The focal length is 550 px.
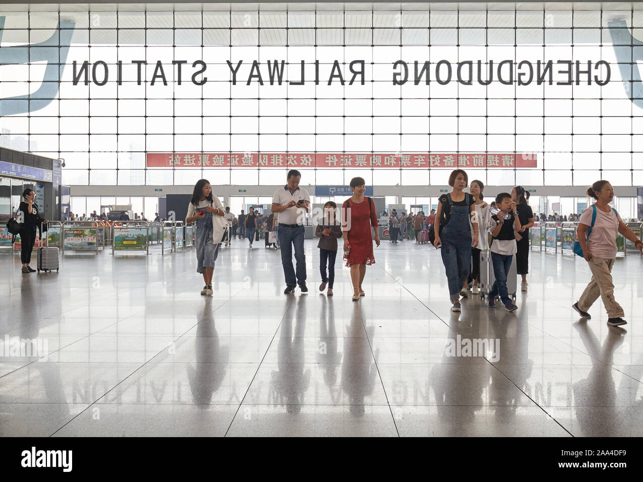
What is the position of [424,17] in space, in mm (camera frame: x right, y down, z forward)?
(5406, -11725, 28915)

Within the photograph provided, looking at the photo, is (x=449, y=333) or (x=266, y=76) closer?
(x=449, y=333)

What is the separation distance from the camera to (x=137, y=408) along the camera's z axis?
2.71m

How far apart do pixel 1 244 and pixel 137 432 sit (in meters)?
18.1

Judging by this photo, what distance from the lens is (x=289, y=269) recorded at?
7287 mm

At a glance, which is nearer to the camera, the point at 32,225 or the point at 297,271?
the point at 297,271

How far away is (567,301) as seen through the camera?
6.59 m

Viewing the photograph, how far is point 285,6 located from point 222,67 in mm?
4791

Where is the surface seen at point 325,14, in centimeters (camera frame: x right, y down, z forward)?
(21, -1177, 2859)

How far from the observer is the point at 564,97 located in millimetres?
28901

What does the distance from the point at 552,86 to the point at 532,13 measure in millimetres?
3891

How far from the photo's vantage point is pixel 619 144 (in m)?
28.5

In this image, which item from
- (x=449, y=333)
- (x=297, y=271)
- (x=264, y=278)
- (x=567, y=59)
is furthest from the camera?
(x=567, y=59)

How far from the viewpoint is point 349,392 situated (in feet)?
9.75

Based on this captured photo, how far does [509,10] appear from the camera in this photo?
2830cm

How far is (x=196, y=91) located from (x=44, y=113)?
834cm

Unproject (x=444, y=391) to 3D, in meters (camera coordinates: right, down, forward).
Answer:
(0.67, 0.82, 3.00)

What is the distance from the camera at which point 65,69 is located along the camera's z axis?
29.8 meters

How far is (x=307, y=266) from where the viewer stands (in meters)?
12.0

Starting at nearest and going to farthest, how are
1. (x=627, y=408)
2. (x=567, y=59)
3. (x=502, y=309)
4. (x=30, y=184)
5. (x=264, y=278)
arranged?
(x=627, y=408) → (x=502, y=309) → (x=264, y=278) → (x=30, y=184) → (x=567, y=59)

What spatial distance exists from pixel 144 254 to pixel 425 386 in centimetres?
1512

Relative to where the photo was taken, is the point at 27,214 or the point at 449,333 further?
the point at 27,214

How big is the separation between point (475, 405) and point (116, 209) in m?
32.0
